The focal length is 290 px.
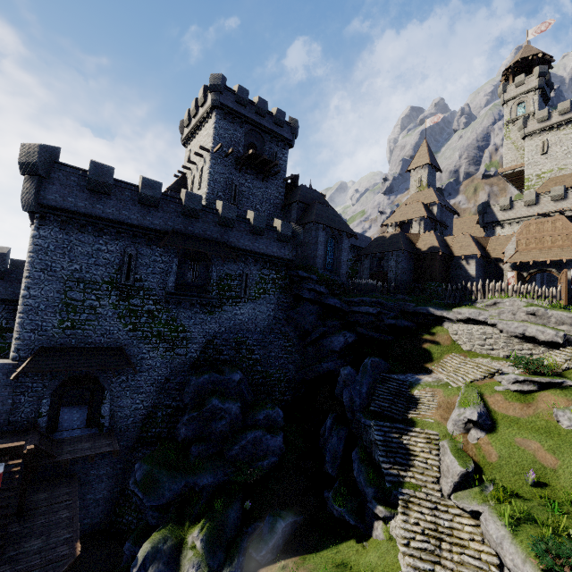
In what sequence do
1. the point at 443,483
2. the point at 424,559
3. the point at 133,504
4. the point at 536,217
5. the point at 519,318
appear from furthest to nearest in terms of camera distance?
the point at 536,217
the point at 519,318
the point at 133,504
the point at 443,483
the point at 424,559

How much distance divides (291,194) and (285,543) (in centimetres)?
3260

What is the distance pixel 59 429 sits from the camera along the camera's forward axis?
1872 cm

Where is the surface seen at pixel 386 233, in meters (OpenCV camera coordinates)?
(13.72, -7.14, 39.03)

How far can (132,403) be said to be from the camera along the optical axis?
2009 cm

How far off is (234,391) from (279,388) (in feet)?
18.5

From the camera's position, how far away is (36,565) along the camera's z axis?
38.6 ft

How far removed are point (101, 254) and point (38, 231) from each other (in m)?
3.40

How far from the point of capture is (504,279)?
3148cm

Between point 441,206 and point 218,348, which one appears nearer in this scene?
point 218,348

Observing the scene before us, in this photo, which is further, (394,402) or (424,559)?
(394,402)

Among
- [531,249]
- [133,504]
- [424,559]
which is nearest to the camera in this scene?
[424,559]

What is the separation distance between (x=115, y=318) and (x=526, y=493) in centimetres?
2501

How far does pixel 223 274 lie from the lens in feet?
80.0

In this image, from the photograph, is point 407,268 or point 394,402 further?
point 407,268

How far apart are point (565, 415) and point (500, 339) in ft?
31.2

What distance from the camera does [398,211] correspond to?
44.2 meters

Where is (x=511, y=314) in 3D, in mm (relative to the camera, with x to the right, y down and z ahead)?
(19073, 2379, 24172)

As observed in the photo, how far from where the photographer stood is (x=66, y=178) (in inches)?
698

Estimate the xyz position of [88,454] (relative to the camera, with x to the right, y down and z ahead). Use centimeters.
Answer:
(-1111, 945, 1605)

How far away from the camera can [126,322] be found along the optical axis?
1994 centimetres

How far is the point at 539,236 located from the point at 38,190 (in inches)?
1682

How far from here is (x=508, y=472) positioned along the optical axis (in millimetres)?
14594
